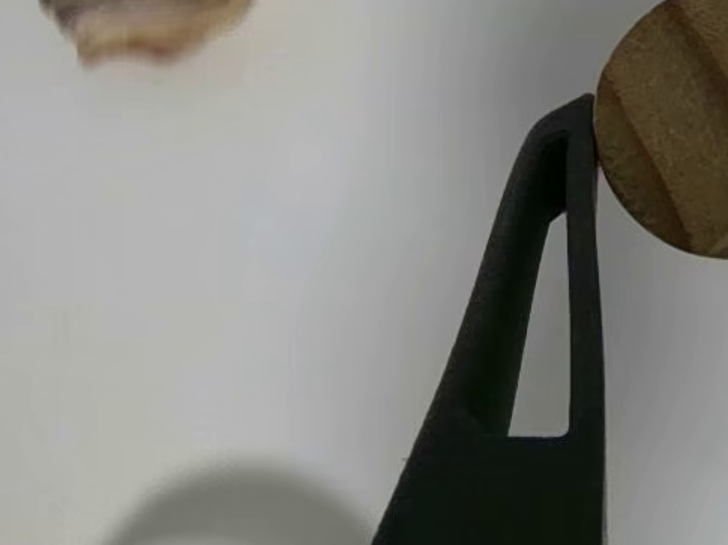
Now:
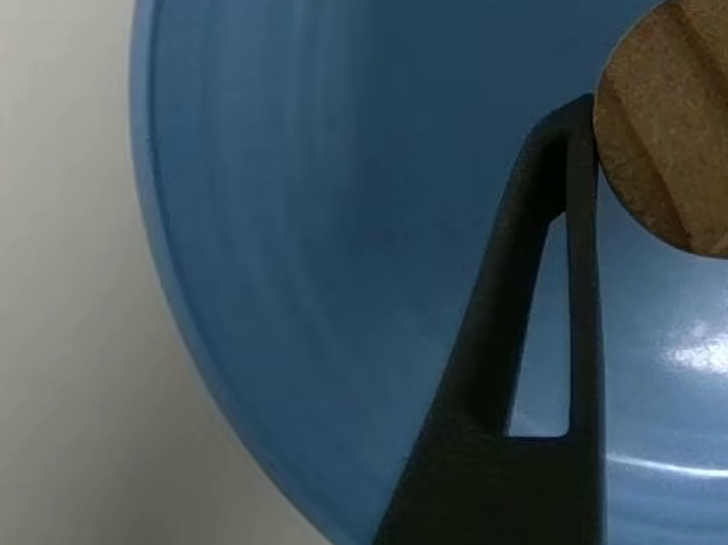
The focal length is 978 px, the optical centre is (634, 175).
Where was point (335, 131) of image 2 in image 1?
out of view
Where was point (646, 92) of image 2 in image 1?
moved
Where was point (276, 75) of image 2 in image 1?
out of view
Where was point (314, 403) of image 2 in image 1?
out of view
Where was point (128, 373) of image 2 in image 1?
out of view
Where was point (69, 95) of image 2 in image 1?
out of view
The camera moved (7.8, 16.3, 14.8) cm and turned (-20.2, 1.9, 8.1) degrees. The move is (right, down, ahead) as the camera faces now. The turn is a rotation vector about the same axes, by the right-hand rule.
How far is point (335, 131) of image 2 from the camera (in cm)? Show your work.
Match in image 1: out of view, so can't triangulate
Depth ≈ 18.1 cm
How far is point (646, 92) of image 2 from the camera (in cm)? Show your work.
Match in image 1: it moved, so can't triangulate
Depth ≈ 11.5 cm
